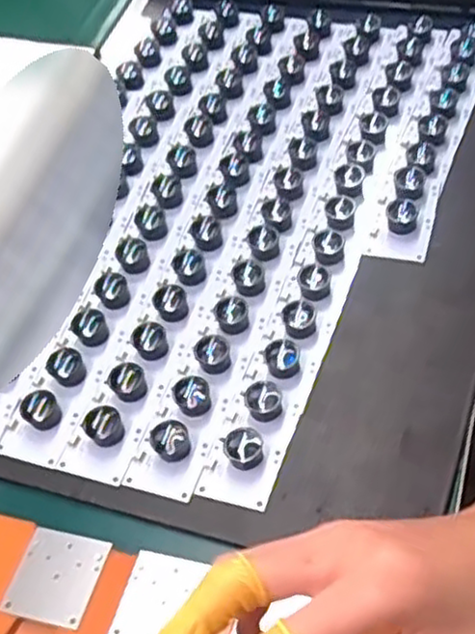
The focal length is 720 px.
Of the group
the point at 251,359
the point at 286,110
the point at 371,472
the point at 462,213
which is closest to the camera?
the point at 371,472

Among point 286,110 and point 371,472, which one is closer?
point 371,472

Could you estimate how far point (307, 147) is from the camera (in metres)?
0.575

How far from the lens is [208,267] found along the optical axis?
1.723 feet

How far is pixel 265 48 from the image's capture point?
67.6cm

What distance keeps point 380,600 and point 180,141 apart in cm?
46.4

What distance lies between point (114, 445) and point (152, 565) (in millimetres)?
100

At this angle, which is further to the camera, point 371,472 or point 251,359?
point 251,359

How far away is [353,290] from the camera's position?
49.4 cm

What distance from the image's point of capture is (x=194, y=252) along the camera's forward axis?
1.729 feet

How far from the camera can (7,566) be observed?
37.4 centimetres

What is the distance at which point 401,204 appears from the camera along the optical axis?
20.47 inches

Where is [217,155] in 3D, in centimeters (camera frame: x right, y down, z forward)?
(-1.3, -12.2, 60.0)

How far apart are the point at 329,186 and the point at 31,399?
0.263 metres

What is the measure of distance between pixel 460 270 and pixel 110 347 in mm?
248

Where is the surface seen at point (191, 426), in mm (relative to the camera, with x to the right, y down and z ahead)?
(-28, 68, 443)

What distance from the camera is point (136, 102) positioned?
659mm

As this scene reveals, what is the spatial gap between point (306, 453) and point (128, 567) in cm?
12.5

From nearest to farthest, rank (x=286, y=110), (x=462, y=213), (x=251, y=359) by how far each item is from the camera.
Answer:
(x=251, y=359) → (x=462, y=213) → (x=286, y=110)

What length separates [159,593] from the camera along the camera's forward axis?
35.2cm

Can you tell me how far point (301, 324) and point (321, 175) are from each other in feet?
0.487

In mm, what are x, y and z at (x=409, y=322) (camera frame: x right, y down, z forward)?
(117, 5, 482)

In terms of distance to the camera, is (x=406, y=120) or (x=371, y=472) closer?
(x=371, y=472)
